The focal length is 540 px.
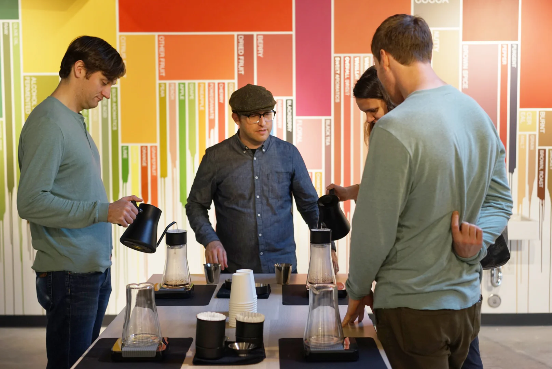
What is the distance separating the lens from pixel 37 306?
4.12 metres

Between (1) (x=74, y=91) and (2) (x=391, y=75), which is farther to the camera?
(1) (x=74, y=91)

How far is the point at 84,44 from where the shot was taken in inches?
83.7

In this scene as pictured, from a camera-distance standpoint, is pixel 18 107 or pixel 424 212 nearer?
pixel 424 212

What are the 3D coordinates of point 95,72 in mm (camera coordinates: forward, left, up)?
(2160, 724, 450)

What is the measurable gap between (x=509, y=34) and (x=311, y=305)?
333 cm

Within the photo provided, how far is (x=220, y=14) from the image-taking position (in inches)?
155

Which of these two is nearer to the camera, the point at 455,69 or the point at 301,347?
the point at 301,347

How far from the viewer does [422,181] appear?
1372 mm

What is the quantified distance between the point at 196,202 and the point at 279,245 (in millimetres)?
468

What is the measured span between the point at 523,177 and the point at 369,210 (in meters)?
3.13

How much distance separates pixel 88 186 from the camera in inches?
84.7

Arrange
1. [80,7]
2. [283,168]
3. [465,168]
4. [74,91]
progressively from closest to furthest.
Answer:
1. [465,168]
2. [74,91]
3. [283,168]
4. [80,7]

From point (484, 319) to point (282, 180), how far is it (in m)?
2.42

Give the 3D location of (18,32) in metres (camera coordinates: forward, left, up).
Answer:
(3.92, 1.88, 1.10)

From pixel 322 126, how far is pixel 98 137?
167 centimetres

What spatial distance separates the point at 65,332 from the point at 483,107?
10.7 ft

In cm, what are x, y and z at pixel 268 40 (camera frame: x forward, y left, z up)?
(397, 5, 106)

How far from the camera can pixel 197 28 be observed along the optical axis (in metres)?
3.95

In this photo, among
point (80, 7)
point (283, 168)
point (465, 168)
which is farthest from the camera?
point (80, 7)

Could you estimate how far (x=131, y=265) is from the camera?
13.5ft

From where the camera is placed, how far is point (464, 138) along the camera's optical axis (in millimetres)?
1392

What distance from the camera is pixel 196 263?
161 inches
